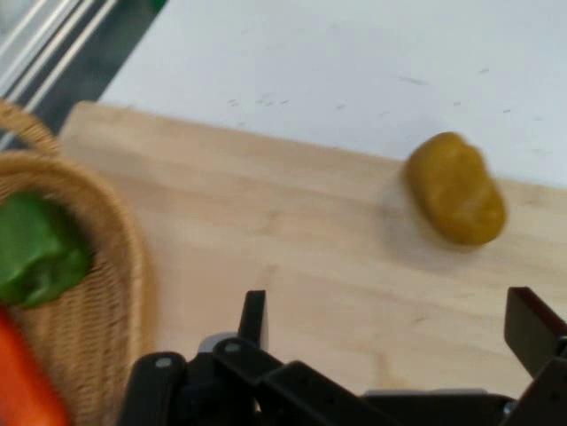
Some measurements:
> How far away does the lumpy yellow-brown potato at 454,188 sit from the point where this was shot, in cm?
40cm
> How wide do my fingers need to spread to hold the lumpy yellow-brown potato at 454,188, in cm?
6cm
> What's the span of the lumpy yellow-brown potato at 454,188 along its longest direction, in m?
0.09m
